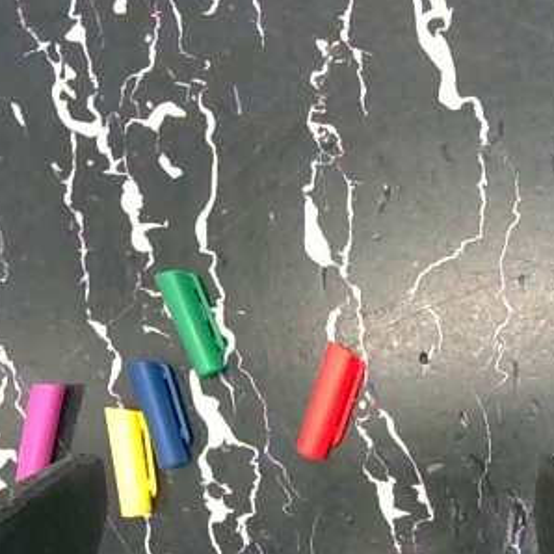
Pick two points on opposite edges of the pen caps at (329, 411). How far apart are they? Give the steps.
Real size ≈ 4.1 cm
Edges: (314, 459), (349, 351)
Size in the image = sqrt((349 - 314)^2 + (459 - 351)^2) = 114 px
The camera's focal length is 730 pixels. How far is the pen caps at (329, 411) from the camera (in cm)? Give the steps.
Depth = focal length * real size / size in the image = 730 * 4.1 / 114 = 26.3 cm
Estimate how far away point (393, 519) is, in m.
0.267
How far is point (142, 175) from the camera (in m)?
0.282
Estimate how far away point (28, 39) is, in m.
0.289
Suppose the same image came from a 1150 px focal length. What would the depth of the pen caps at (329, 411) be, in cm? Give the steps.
Depth = focal length * real size / size in the image = 1150 * 4.1 / 114 = 41.4 cm
